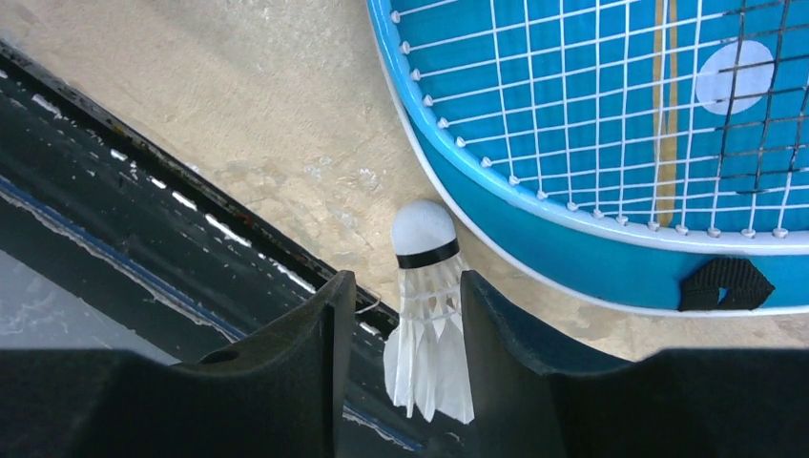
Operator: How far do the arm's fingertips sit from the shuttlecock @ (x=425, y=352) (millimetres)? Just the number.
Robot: 45
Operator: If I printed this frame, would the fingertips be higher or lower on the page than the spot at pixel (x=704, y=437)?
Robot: higher
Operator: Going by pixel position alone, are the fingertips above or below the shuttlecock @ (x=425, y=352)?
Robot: above
